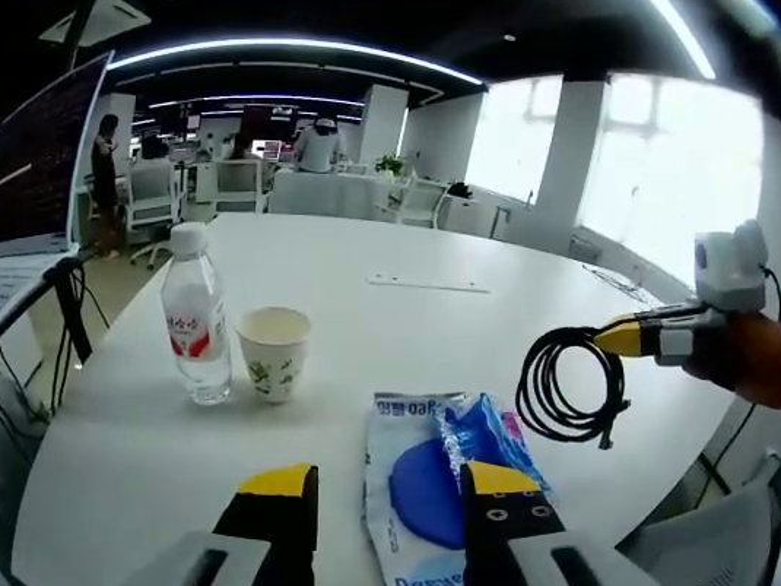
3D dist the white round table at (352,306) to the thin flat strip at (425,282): 21.8 cm.
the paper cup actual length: 9.4 cm.
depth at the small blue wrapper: 26.6 cm.
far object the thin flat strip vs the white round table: The thin flat strip.
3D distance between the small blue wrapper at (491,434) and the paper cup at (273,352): 21.1 cm.
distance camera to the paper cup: 25.9 cm.
